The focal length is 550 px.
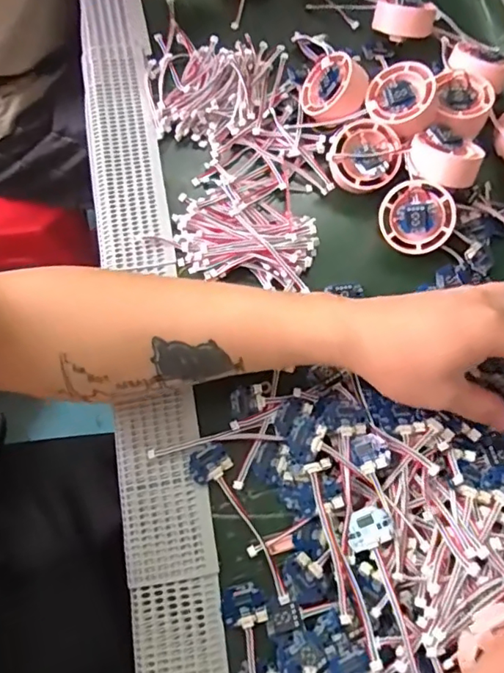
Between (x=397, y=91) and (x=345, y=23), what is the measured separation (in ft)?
0.46

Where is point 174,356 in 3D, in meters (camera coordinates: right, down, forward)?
(-0.048, 0.012, 0.334)

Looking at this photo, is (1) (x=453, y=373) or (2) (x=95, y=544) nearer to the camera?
(1) (x=453, y=373)

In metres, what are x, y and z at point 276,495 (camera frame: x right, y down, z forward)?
(0.016, 0.104, 0.364)

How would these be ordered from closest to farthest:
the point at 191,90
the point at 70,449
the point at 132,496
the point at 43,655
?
the point at 132,496, the point at 43,655, the point at 191,90, the point at 70,449

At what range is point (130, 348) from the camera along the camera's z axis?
330 millimetres

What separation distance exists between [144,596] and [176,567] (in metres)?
0.03

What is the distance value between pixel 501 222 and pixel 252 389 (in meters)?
0.25

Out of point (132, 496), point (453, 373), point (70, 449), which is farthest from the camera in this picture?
point (70, 449)

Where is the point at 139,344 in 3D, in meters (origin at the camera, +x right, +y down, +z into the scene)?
(-0.068, 0.005, 0.330)

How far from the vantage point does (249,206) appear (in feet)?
1.42

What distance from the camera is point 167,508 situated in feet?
1.18

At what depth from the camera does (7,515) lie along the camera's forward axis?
459mm

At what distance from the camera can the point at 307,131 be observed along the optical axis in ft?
1.50

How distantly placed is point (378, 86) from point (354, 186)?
0.09 meters

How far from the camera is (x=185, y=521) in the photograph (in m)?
0.36

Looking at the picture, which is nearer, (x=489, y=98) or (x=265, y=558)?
(x=265, y=558)

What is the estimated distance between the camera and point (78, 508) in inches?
19.80

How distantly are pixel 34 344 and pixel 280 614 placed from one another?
220mm

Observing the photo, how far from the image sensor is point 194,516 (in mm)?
358

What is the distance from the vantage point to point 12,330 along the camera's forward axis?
322 mm

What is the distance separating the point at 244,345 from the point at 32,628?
0.922ft

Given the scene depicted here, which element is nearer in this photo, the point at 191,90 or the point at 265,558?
the point at 265,558
